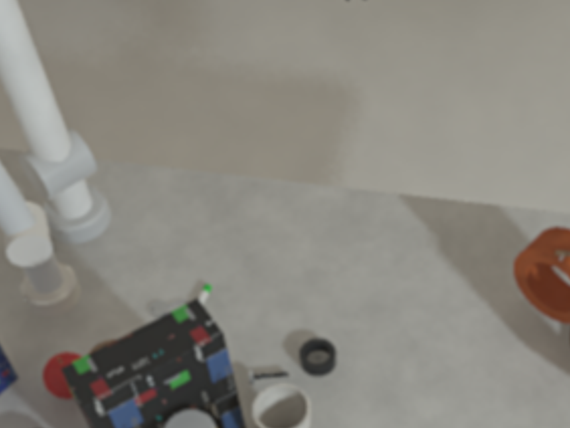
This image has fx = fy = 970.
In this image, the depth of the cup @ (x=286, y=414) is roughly 3.7 feet.
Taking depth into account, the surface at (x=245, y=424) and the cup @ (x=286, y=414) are 0.3 feet apart.
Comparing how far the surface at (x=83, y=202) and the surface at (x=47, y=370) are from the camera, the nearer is the surface at (x=47, y=370).
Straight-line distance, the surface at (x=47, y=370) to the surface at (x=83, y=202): 0.9 feet.
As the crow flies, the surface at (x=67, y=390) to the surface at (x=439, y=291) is 1.6 feet.
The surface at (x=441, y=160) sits 8.4 feet from the camera.
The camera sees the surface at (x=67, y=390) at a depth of 3.9 feet.
